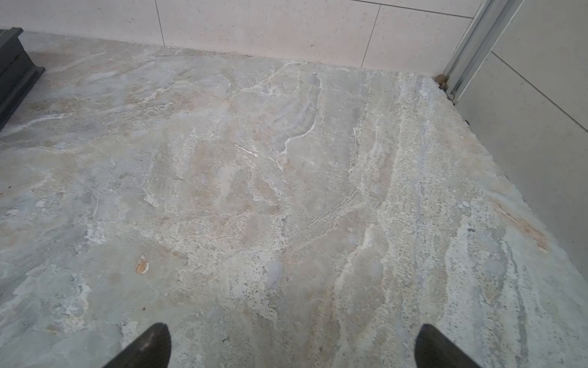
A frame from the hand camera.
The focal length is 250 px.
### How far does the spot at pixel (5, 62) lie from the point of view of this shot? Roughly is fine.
24 centimetres.

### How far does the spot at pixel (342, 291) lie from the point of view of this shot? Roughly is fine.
17 centimetres.

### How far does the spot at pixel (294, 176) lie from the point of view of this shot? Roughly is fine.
24 centimetres.

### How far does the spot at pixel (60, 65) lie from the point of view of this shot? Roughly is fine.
31 centimetres.

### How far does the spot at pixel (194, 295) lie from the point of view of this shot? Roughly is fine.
16 centimetres.

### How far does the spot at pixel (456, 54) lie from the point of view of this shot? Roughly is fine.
41 centimetres.

